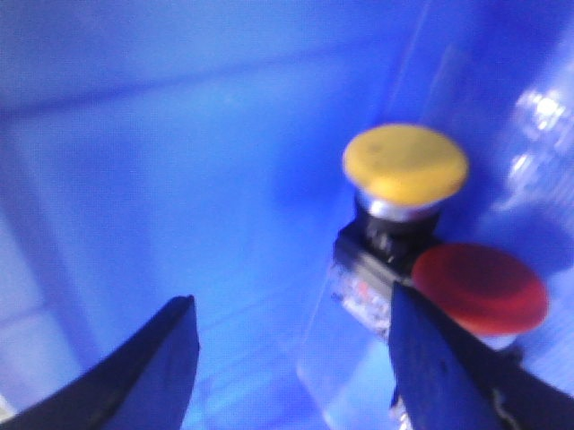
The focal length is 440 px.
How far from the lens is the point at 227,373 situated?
273 millimetres

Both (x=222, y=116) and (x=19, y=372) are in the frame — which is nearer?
(x=222, y=116)

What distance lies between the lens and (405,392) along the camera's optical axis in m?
0.105

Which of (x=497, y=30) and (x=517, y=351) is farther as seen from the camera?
(x=517, y=351)

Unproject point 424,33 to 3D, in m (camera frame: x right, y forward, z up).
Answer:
(0.047, 0.148, 0.057)

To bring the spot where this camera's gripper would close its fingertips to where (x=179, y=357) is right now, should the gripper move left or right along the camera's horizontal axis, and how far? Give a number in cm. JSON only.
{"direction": "left", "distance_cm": 2.7}

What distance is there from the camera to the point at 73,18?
88 mm

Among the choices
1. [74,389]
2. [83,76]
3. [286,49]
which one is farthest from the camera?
[286,49]

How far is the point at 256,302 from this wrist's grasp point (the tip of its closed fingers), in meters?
0.112

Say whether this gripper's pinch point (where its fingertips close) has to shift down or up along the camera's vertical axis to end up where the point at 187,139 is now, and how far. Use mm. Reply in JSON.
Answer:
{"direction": "up", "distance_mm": 50}

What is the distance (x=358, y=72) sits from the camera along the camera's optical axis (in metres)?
0.144

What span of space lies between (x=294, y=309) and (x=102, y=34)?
0.650ft

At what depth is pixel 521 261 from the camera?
0.148 m

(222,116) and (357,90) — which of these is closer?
(222,116)

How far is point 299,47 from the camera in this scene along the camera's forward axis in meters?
0.124

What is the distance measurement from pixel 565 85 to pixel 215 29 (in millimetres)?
94

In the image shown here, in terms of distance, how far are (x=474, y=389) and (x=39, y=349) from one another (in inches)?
5.60

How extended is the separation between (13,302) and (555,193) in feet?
0.534

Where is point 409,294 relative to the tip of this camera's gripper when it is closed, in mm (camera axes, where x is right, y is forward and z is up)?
(27, -9, 10)

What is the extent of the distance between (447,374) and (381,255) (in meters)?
0.077

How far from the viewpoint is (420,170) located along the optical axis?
132 mm

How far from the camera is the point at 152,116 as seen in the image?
0.113 m

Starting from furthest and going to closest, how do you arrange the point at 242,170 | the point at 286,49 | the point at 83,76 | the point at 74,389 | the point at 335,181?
the point at 335,181 > the point at 242,170 > the point at 286,49 > the point at 83,76 > the point at 74,389

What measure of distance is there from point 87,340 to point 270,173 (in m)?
0.092

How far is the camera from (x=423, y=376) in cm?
9.3

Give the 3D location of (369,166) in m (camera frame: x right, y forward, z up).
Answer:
(0.026, 0.136, 0.012)

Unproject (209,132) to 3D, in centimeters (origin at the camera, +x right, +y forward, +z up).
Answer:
(-2.2, 12.7, 2.1)
